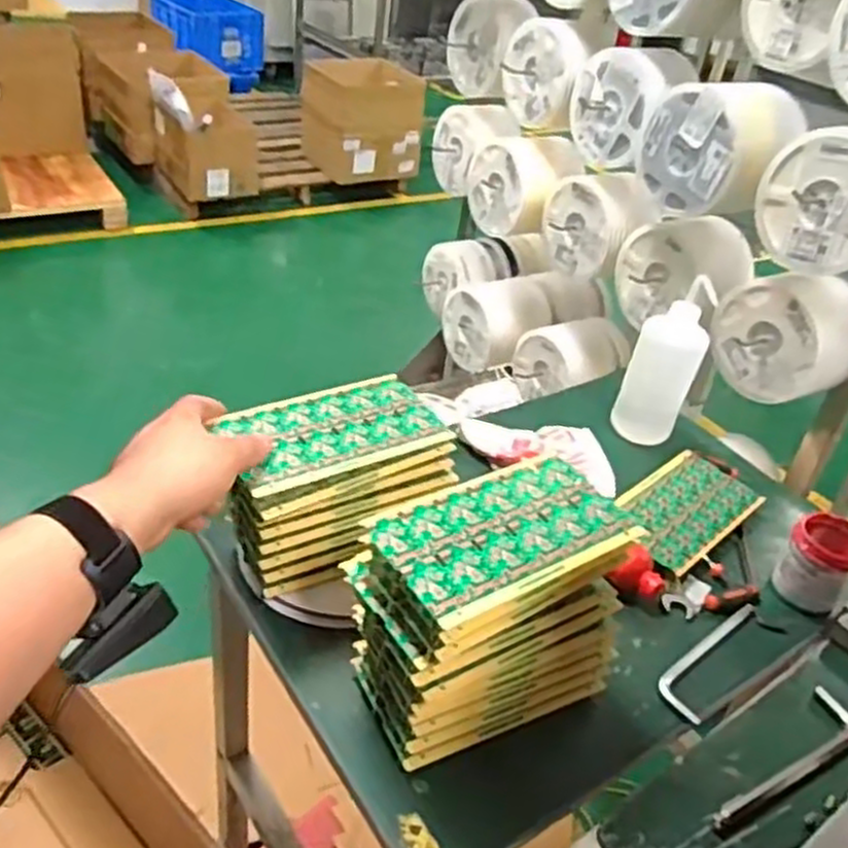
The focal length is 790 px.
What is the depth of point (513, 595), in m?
0.524
